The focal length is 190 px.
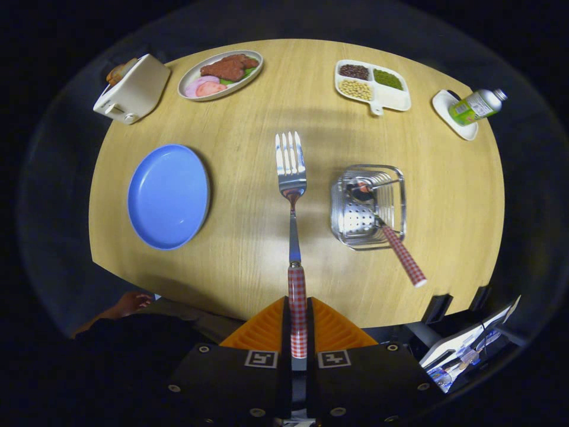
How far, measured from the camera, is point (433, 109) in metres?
0.262

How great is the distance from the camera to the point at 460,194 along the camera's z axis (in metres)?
0.259

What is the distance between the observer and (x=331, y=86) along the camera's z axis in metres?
0.293

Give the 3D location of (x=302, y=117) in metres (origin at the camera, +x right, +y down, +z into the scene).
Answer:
(0.028, -0.191, 0.299)

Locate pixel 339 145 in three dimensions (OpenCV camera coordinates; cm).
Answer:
(8.8, -12.9, 29.0)

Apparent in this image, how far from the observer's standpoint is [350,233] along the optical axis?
28.3cm

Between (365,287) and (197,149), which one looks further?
(197,149)

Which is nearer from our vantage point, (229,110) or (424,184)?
(424,184)

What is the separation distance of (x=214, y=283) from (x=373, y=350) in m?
0.319

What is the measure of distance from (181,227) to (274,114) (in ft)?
0.929

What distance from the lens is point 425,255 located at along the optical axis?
0.271 meters

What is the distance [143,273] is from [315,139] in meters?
0.484

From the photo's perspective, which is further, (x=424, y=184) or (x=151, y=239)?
(x=151, y=239)

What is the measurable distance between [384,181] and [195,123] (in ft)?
1.192

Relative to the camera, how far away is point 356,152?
28.7cm

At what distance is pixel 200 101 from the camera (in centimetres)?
32.5

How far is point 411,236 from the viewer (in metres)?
0.275

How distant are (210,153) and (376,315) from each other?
455 millimetres

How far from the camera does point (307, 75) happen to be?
0.299 metres

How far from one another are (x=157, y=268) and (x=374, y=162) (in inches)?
18.87

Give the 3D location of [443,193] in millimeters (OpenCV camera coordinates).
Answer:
(287, -46, 265)
